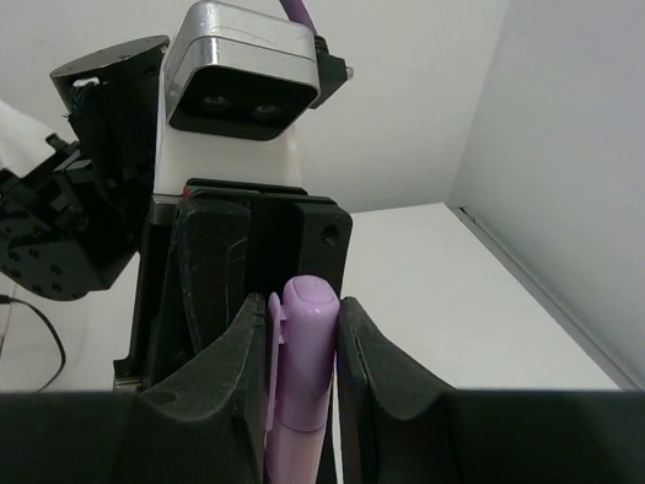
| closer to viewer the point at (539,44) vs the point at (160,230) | The point at (160,230). |
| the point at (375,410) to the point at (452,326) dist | 0.576 meters. |
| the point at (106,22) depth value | 0.632 meters. |
